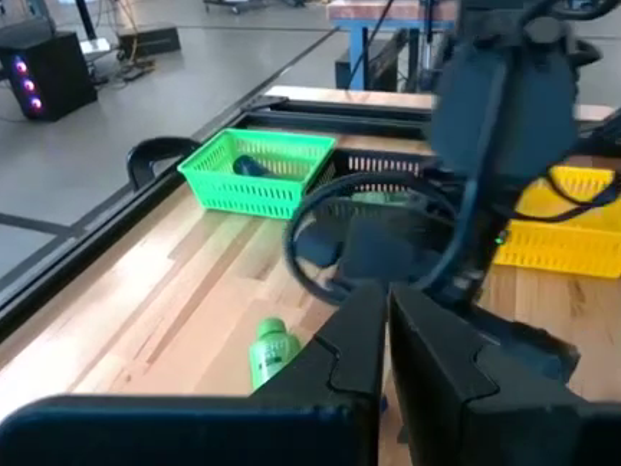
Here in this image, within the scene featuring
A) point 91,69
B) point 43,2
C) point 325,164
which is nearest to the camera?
point 325,164

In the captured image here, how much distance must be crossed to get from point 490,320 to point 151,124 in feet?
10.78

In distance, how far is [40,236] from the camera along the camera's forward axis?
7.154ft

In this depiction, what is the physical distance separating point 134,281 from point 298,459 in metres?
0.46

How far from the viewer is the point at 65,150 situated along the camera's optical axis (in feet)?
9.81

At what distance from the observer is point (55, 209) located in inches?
93.62

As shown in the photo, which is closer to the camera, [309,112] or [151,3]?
[309,112]

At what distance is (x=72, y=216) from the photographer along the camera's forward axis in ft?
7.58

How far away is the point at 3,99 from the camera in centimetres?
382.2

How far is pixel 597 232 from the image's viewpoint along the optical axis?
1.226 ft

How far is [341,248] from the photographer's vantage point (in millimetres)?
309

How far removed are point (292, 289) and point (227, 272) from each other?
0.07 metres

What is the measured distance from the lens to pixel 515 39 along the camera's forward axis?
0.20 m

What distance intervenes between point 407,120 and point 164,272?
0.43 meters

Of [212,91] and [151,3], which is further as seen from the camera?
[151,3]

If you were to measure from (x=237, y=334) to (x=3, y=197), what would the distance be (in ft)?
8.62

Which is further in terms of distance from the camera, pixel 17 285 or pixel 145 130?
pixel 145 130

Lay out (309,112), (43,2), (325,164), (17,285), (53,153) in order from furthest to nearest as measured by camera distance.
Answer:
(43,2) > (53,153) > (309,112) > (325,164) > (17,285)

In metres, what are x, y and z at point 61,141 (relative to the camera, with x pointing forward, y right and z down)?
(3.105, -1.603, -0.590)

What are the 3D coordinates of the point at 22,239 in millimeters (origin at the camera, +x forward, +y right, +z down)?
(2171, -1287, 29)

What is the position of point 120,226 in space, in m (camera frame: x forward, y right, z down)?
(0.529, -0.209, -0.007)

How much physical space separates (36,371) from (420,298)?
0.39 m

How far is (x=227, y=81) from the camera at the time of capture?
3875mm
